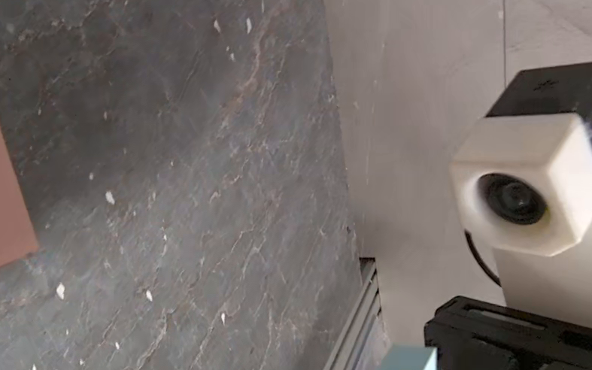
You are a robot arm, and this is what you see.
the spot at pixel [141, 183] depth value (cm):
27
camera depth of the spot at pixel [135, 10] (cm):
28
measured depth of the spot at pixel [114, 65] (cm):
26
